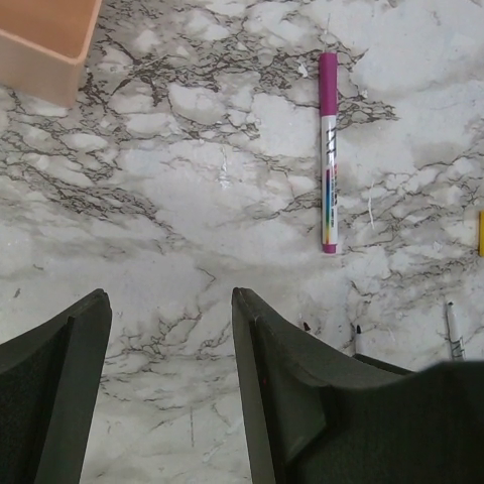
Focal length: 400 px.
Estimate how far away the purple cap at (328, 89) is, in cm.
26.7
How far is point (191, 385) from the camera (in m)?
0.282
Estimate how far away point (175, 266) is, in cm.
26.7
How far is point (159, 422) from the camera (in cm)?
27.9
